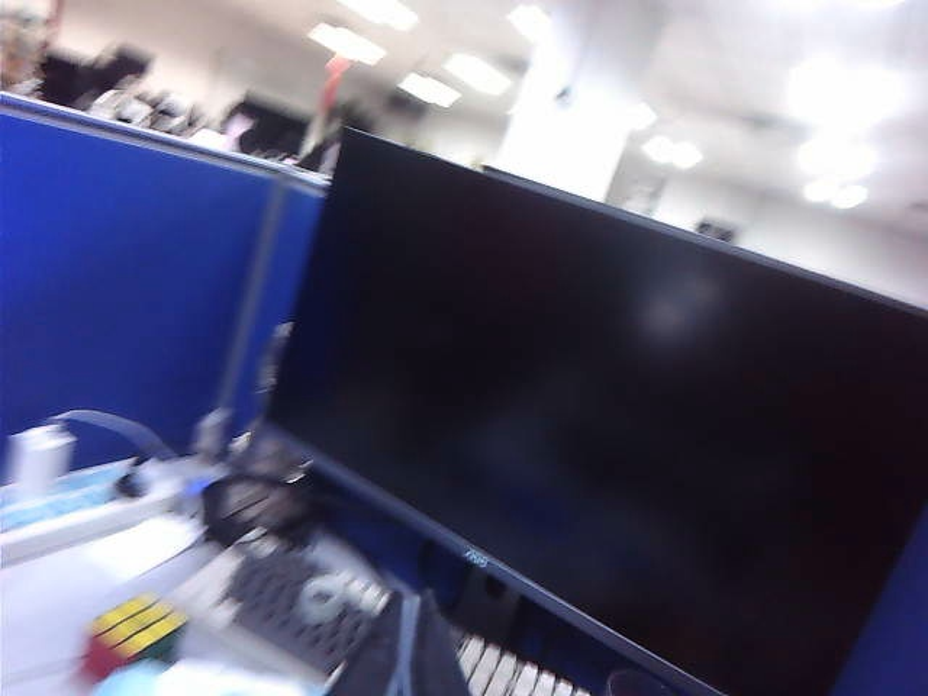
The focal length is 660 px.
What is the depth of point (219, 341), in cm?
97.6
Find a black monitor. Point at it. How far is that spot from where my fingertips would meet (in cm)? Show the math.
Where the fingertips would meet: pixel (410, 602), depth ≈ 9.6 cm
Black monitor: pixel (624, 437), depth ≈ 58.1 cm
Forward = object depth - fingertip depth = 58.1 - 9.6 = 48.5 cm
Right of the fingertips ≈ 14.3 cm
Down from the fingertips ≈ 4.3 cm
Distance = sqrt(forward^2 + right^2 + down^2) = sqrt(48.5^2 + 14.3^2 + 4.3^2) = 50.7 cm
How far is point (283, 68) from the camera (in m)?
5.531
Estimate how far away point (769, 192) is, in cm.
539.0
